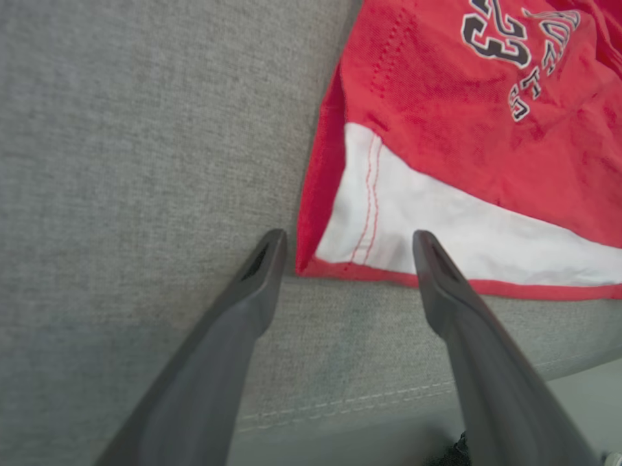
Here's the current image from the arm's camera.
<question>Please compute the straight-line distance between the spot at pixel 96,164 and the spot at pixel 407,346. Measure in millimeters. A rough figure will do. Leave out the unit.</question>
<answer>121</answer>
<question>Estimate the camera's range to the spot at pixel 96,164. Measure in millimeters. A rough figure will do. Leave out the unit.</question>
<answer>79</answer>
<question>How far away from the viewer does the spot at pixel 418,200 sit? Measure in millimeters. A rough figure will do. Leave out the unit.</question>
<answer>115</answer>
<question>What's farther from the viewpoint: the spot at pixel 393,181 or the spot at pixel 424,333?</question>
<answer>spot at pixel 424,333</answer>
